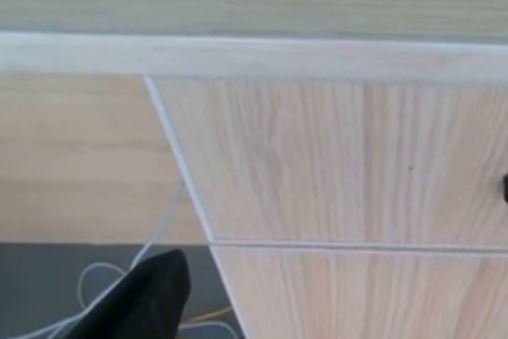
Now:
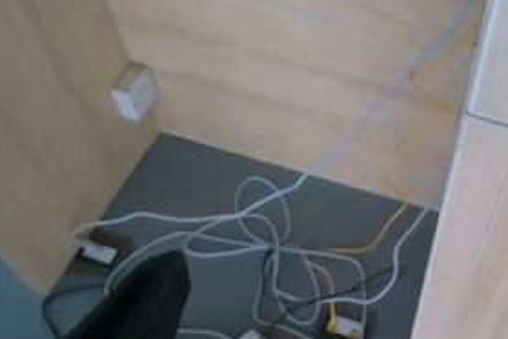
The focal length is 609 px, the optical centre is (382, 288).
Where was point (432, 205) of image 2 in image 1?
hidden
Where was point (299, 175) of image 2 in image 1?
[140, 248]
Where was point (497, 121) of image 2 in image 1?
[245, 243]
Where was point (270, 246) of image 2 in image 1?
hidden
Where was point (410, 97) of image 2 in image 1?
hidden
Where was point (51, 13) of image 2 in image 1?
out of view
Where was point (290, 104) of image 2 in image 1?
[102, 184]
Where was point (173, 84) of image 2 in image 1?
out of view
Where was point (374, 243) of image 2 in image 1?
hidden
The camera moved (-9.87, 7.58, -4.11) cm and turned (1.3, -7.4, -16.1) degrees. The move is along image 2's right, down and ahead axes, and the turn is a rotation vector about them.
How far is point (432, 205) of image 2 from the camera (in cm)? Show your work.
In image 1: hidden, so can't triangulate
Depth ~ 115.9 cm
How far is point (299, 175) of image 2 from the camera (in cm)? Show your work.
In image 1: (140, 248)
Lens distortion: small
With the camera's turn undone = (140, 248) rotated by (-1.3, 7.4, 16.1) degrees = (244, 211)
Disparity in x = 244 - 299 = -55 px
Pixels from centre = 244 - 382 = -138 px
Depth = (focal length * move right - pixels from centre * move ahead) / disparity = (609 * (-9.87) - (-138) * (-4.11)) / (-55) = (-6010.83 - 567.18) / (-55) = -6578.01 / (-55) = 119.6 cm
